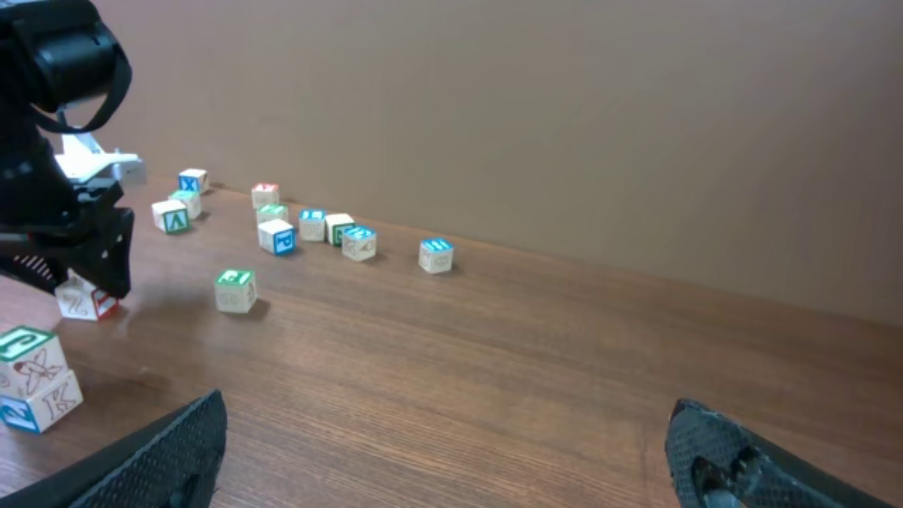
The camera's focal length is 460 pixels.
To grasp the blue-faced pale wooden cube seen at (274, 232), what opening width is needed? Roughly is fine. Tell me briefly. The blue-faced pale wooden cube seen at (274, 232): about 4cm.
